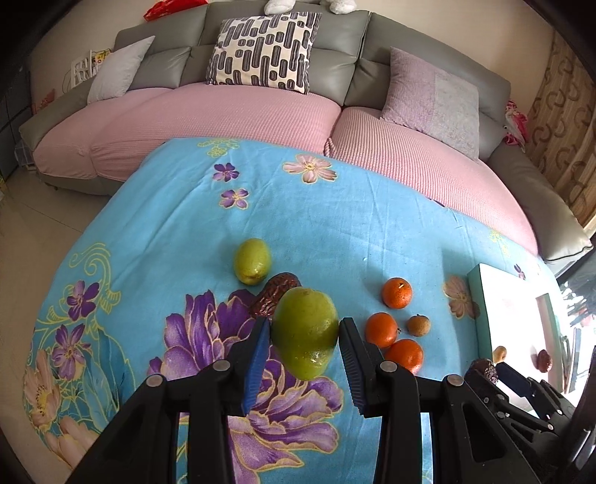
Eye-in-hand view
Q1. I'm trying to tell which is farther from the camera, the surface at column 335, row 339 or the surface at column 380, row 117.
A1. The surface at column 380, row 117

Q2. camera to the surface at column 412, row 316 distance pls
I need it in centimeters.
A2. 23.9 cm

Q3. How far back is the surface at column 332, row 251 relative to the surface at column 400, row 325, as seen by the camera? I need it in centimeters.
A3. 4.0 cm

Q4. How far away from the viewer does the surface at column 444, row 354 sit? I need it in centimeters.
A4. 21.5 cm

Q5. Give me the direct distance from the surface at column 400, row 325 to the surface at column 444, row 354. I need it in centimeters.
A5. 7.1 cm

Q6. distance camera the surface at column 159, row 264
I need it in centimeters.
A6. 21.5 cm

